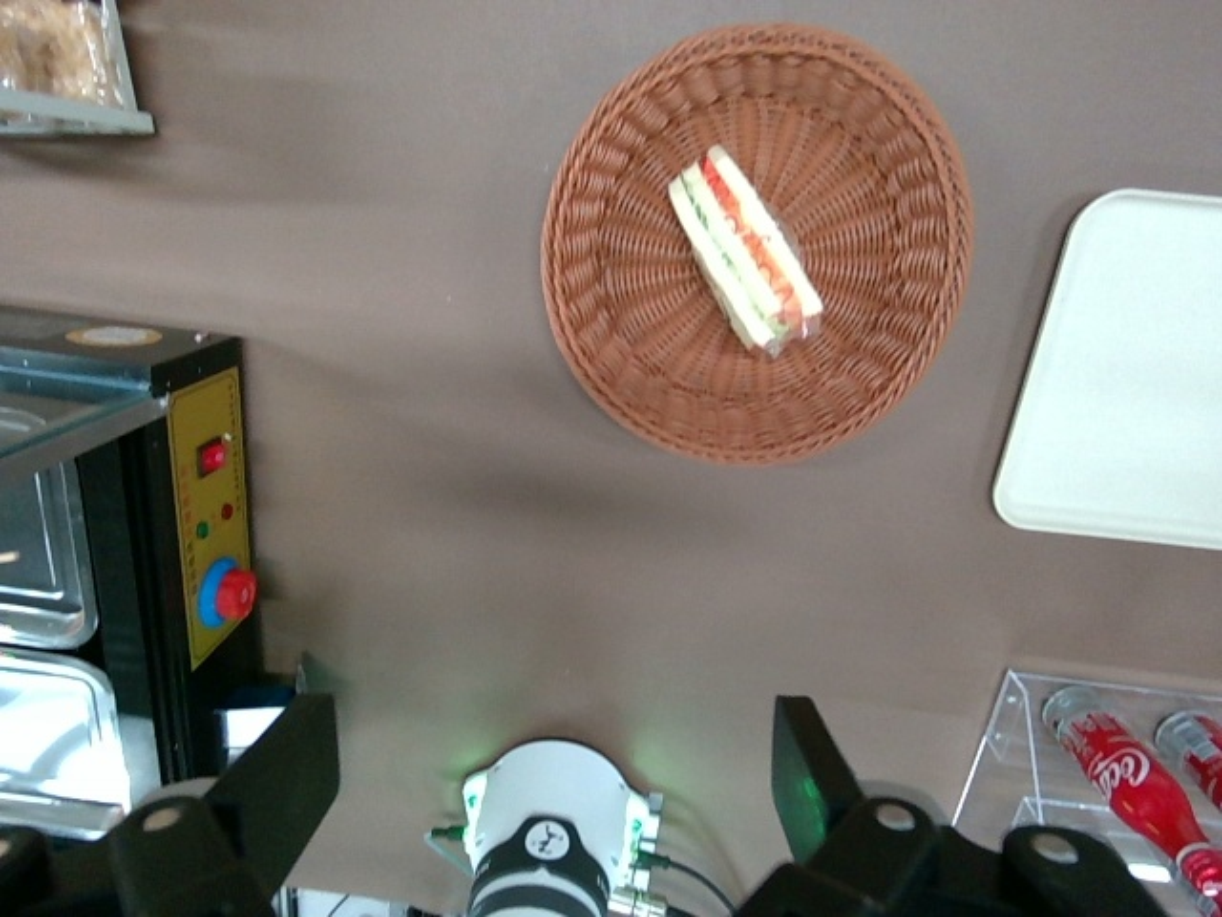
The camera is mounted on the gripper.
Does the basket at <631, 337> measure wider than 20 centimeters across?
yep

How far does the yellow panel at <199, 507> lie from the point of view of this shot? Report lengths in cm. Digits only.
57.1

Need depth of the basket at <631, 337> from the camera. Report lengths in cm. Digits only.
57.4

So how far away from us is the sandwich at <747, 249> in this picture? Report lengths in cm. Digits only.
47.0

